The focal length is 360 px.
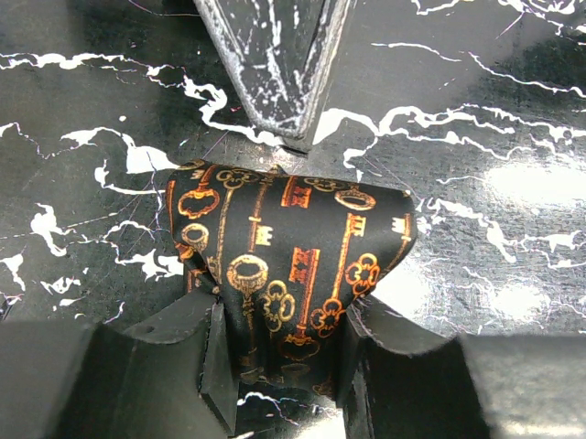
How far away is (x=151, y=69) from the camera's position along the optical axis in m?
0.169

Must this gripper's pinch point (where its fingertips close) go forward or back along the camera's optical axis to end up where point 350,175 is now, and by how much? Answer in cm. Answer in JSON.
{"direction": "forward", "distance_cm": 2.6}

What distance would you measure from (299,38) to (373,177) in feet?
0.366

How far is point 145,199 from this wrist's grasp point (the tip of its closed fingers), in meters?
0.070

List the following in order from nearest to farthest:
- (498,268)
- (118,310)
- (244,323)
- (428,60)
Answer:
(244,323) < (118,310) < (498,268) < (428,60)

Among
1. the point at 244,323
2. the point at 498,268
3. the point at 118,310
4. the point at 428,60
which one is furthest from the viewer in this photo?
the point at 428,60

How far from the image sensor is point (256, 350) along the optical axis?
0.295 feet

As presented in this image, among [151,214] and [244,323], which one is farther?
[151,214]

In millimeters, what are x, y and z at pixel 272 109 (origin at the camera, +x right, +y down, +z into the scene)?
(-5, -25, 78)

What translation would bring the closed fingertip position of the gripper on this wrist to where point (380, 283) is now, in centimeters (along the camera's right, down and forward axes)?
(4.2, 0.9, 1.7)

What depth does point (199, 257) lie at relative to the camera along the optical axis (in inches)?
3.75

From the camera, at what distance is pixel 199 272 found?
9.7cm

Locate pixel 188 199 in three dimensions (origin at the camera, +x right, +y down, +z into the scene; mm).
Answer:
(-28, -6, 95)

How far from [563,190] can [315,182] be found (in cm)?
17.4

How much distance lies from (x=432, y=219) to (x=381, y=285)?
4.4 cm

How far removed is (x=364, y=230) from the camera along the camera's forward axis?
0.294 feet

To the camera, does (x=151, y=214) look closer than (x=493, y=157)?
Yes

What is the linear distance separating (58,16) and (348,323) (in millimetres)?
193

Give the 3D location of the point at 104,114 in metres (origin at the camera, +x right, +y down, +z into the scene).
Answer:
(-0.086, -0.049, 0.160)

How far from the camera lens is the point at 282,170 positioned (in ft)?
0.556

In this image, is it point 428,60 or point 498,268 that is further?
point 428,60

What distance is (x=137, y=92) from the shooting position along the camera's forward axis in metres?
0.166

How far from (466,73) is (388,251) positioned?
0.542 feet

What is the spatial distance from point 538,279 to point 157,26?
0.231m

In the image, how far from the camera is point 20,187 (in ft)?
0.483

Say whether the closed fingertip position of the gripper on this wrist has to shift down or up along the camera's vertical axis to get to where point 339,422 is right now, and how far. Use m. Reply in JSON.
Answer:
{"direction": "down", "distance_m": 0.021}

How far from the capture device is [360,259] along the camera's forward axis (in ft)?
0.292
